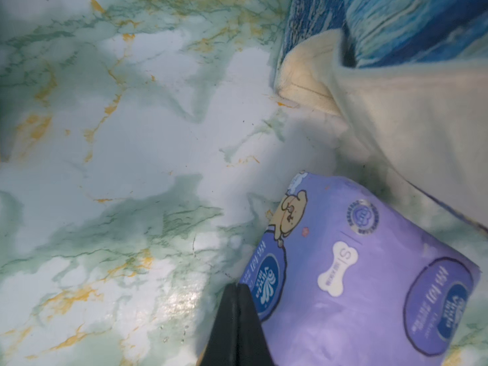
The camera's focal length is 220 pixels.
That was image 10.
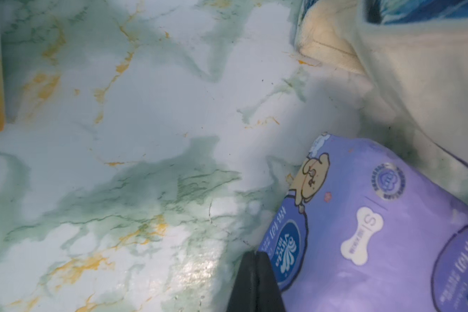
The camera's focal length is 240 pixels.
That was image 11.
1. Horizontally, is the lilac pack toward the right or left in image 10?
Right
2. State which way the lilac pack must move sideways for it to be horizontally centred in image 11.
Left
